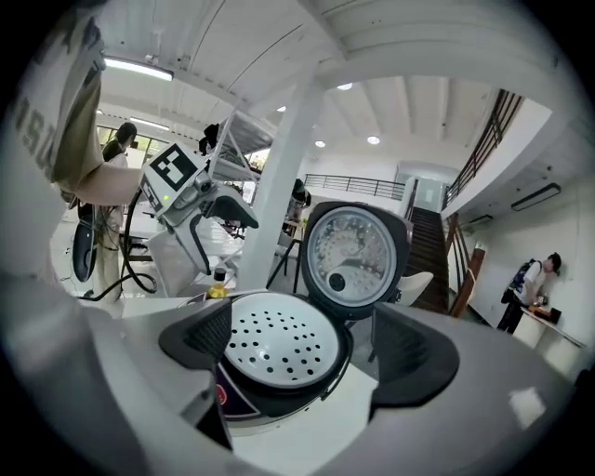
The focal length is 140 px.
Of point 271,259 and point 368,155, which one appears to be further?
point 368,155

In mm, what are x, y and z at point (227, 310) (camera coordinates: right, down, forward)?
(-46, 46, 74)

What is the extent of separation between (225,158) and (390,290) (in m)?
1.708

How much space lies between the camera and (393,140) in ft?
15.456

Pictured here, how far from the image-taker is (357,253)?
30.1cm

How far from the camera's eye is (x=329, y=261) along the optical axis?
1.155ft

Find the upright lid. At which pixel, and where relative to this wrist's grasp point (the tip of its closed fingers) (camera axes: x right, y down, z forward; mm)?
[355,248], offset (127, -21, 198)

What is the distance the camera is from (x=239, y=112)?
87.0 centimetres

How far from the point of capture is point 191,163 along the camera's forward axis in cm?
15.6

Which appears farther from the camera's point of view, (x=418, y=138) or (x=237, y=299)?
(x=418, y=138)

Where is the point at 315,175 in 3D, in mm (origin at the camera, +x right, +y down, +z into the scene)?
(726, -3323, 7455)

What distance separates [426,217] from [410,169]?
2.258m

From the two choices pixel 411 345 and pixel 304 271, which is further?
pixel 304 271

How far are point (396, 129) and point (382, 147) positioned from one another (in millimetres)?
1000

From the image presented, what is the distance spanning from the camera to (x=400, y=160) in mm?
4793

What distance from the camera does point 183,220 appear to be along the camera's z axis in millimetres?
167

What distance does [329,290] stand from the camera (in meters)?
0.342

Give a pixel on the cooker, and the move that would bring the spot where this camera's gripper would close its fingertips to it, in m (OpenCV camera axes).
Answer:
(279, 349), offset (-0.038, 0.170, 0.118)

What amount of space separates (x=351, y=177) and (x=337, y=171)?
0.844m
